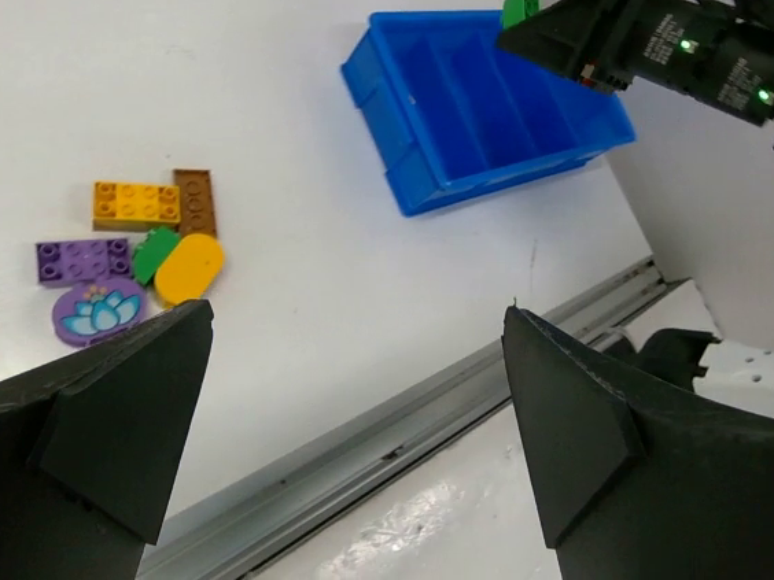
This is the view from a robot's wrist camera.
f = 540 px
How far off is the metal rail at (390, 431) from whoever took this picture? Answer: 0.504 m
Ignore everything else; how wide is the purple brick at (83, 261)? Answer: 0.033 m
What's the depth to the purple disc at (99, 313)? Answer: 0.384 m
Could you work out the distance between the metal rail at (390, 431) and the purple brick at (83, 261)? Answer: 0.301 m
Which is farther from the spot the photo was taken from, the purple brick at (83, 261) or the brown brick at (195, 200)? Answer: the brown brick
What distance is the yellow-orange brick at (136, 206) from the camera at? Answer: 0.422 m
